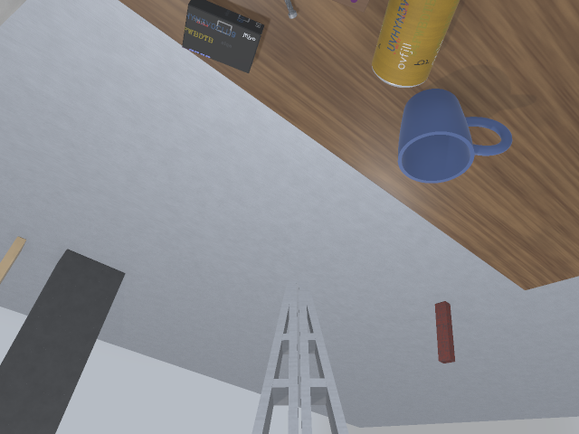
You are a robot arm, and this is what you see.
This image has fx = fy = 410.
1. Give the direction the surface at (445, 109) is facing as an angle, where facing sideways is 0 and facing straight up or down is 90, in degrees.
5 degrees
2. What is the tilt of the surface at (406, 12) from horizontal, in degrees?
32 degrees
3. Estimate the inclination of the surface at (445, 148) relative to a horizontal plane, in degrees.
84 degrees
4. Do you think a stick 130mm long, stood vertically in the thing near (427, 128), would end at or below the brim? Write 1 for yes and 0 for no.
0
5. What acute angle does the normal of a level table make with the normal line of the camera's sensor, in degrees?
54 degrees
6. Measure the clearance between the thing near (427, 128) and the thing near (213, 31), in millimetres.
164mm
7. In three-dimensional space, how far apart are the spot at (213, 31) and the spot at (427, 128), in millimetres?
220mm
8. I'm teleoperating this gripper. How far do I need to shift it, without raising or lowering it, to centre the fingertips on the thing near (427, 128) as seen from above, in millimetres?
181mm
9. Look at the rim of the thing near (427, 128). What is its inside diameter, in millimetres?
63mm
